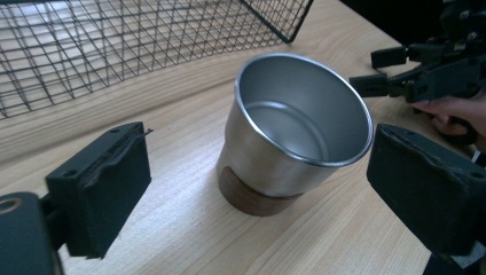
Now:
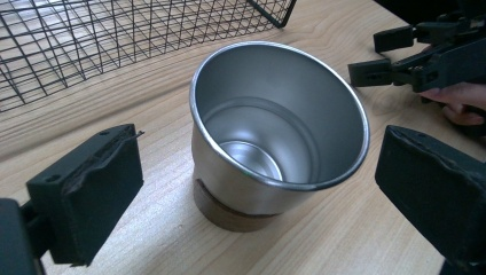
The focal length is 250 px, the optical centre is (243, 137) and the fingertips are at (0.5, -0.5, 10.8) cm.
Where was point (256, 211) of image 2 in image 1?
[278, 191]
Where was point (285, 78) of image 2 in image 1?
[301, 84]
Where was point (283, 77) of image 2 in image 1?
[299, 83]
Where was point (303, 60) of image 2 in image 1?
[316, 69]
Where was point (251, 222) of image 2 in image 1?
[272, 204]
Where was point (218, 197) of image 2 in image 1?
[245, 180]
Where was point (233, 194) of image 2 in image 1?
[262, 173]
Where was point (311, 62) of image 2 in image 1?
[323, 71]
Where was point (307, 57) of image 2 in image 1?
[321, 67]
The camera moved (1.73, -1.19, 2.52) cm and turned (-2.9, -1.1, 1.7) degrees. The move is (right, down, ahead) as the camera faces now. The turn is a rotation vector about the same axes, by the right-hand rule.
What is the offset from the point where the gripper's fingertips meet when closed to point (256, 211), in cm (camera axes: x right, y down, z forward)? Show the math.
In image 1: (278, 191)
Lens distortion: small
With the camera's turn undone = (278, 191) rotated by (2.9, 1.1, -1.7) degrees = (284, 177)
Shift in y = 177 - 211 = -34 px
Pixels from centre = 177 - 137 = 40 px
Depth = (focal length * move down - pixels from centre * move ahead) / shift = (250 * (-1.19) - 40 * 2.52) / (-34) = (-297.5 - 100.8) / (-34) = -398.3 / (-34) = 11.7 cm
Right of the camera = (x - centre x) * depth / focal length = (256 - 243) * 11.7 / 250 = 0.6 cm
Down from the camera = (y - centre y) * depth / focal length = (211 - 137) * 11.7 / 250 = 3.5 cm
From the fingertips = (right, down, depth) - fingertips = (0.6, 3.5, 11.7) - (0.5, -0.5, 10.8) = (0.1, 4.0, 0.9) cm
Is that point where the fingertips would close? no
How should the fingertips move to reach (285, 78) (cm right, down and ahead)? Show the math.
In image 1: (301, 84)
Lens distortion: small
With the camera's turn undone = (301, 84) rotated by (2.9, 1.1, -1.7) degrees = (305, 69)
Shift in x = 305 - 285 = 20 px
Pixels from centre = 305 - 243 = 62 px
Depth = (focal length * move right - pixels from centre * move ahead) / shift = (250 * 1.73 - 62 * 2.52) / 20 = (432.5 - 156.24) / 20 = 276.26 / 20 = 13.8 cm
Right of the camera = (x - centre x) * depth / focal length = (285 - 243) * 13.8 / 250 = 2.3 cm
Down from the camera = (y - centre y) * depth / focal length = (78 - 137) * 13.8 / 250 = -3.3 cm
From the fingertips = (right, down, depth) - fingertips = (2.3, -3.3, 13.8) - (0.5, -0.5, 10.8) = (1.8, -2.8, 3.0) cm
Is that point where the fingertips would close? no
